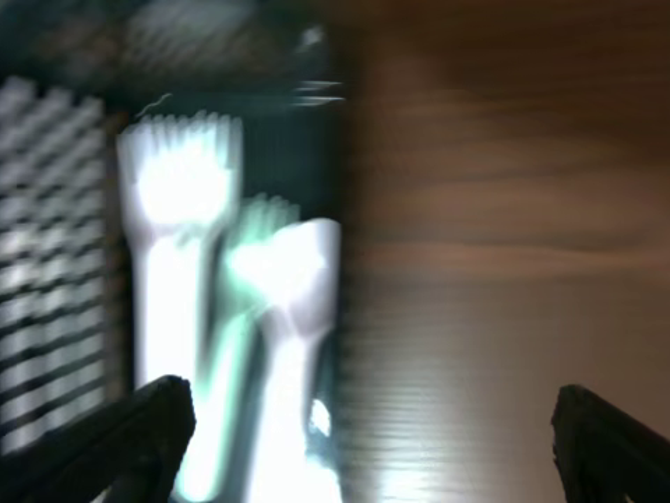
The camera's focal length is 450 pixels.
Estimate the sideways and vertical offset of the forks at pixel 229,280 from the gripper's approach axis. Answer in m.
Move 0.068 metres left and 0.033 metres down.
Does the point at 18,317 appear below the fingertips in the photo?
No.
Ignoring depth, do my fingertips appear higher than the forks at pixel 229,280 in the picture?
No.
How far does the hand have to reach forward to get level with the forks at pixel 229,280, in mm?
120 millimetres more.
